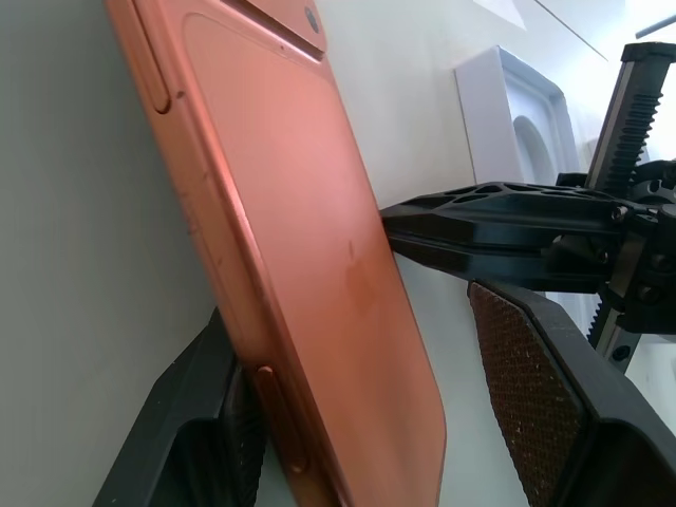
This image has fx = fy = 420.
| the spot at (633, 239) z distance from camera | 12.7 cm |
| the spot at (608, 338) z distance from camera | 13.7 cm |
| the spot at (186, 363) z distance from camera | 6.8 cm |
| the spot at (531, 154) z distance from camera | 25.4 cm |
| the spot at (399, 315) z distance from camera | 12.1 cm |
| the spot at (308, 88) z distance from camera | 11.3 cm |
